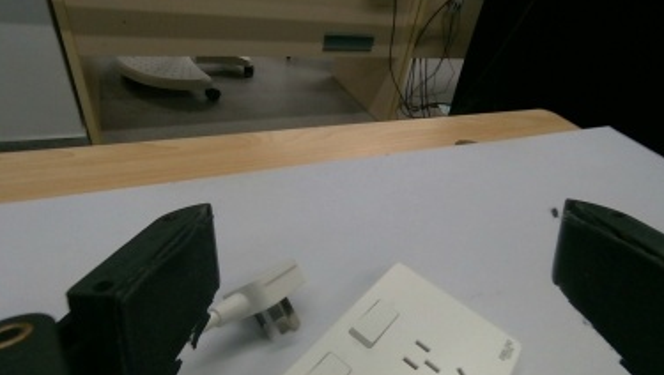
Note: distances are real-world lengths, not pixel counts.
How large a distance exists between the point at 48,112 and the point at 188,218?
1.415 meters

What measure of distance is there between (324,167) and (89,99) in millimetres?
1202

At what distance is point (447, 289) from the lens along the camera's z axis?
0.855ft

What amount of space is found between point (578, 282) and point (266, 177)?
27.3cm

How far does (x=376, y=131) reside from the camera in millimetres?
470

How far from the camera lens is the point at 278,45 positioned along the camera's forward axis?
1.417 meters

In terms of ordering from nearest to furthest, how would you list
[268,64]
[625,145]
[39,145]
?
[625,145] → [39,145] → [268,64]

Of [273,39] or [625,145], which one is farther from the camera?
[273,39]

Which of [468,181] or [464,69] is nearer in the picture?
[468,181]

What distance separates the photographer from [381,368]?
0.595 feet

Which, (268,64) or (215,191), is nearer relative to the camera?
(215,191)

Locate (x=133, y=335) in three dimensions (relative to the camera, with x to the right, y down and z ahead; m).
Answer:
(-0.031, 0.023, 0.061)

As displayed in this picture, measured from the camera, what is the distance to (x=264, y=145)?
405 millimetres

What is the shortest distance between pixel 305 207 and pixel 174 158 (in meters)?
0.146

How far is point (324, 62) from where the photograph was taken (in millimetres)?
2423

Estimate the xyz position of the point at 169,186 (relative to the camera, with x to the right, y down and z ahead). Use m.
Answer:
(-0.126, -0.001, 0.302)

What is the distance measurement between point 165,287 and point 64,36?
1351 millimetres

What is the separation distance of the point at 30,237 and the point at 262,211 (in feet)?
0.477

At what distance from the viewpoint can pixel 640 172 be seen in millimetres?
453

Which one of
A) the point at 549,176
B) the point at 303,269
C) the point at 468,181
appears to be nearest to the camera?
the point at 303,269

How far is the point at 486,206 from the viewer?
1.138 ft

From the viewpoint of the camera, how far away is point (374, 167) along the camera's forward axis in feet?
1.207

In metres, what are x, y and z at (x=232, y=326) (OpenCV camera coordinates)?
(-0.056, 0.078, 0.216)
